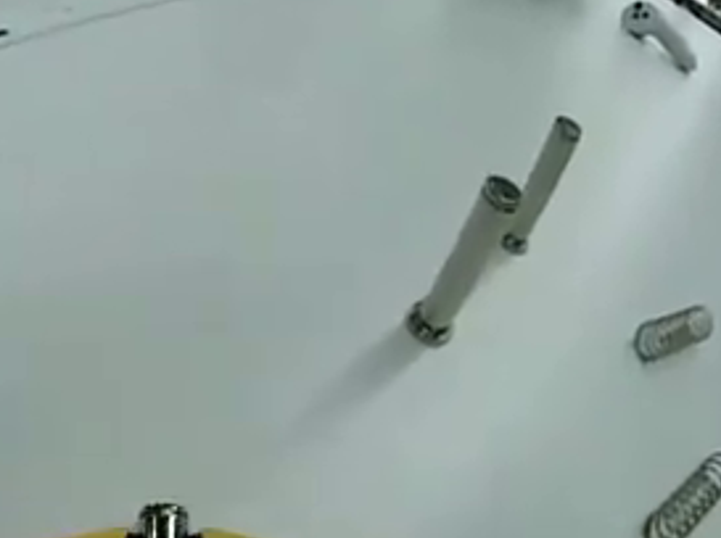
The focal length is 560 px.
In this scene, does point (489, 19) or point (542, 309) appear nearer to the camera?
point (542, 309)

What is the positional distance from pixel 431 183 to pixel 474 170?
0.033 metres

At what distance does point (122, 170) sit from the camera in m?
0.203

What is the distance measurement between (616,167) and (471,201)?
0.485ft

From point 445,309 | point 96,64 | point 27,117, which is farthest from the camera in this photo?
point 96,64

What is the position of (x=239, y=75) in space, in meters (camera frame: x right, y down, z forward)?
(-0.060, -0.103, 0.279)

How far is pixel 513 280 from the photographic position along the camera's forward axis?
0.723 feet

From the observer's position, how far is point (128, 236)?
0.179m

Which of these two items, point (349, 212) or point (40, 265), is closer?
point (40, 265)

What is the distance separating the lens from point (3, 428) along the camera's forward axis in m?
0.119

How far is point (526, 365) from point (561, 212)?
0.352 ft

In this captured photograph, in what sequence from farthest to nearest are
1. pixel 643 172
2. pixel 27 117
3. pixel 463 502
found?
pixel 643 172, pixel 27 117, pixel 463 502

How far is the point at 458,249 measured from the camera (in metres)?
0.162

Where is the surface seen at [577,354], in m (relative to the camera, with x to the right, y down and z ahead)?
(0.085, 0.031, 0.202)

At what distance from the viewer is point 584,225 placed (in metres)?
0.268

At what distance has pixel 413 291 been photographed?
199mm

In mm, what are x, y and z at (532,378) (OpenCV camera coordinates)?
(62, 36, 188)

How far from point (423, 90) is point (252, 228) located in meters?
0.172

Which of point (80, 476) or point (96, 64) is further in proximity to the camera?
point (96, 64)

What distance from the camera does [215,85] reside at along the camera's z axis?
0.873 ft

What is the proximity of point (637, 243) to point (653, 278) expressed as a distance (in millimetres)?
25

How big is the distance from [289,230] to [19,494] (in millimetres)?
129

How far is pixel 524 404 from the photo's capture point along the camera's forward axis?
0.179 meters
